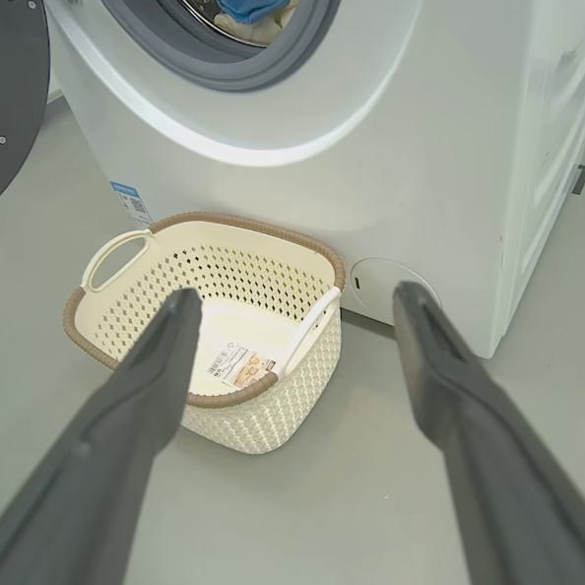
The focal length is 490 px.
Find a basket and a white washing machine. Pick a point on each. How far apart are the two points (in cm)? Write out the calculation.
Basket: pixel (262, 271), depth ≈ 60.0 cm
White washing machine: pixel (371, 123), depth ≈ 38.5 cm
Difference in the image plane ≈ 16.7 cm
Depth difference = 60.0 − 38.5 = 21.5 cm
Straight-line distance = √(difference in the image plane² + depth difference²) = √(16.7² + 21.5²) = 27.2 cm
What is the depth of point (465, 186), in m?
0.372
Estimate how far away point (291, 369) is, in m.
0.404
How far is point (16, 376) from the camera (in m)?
0.633
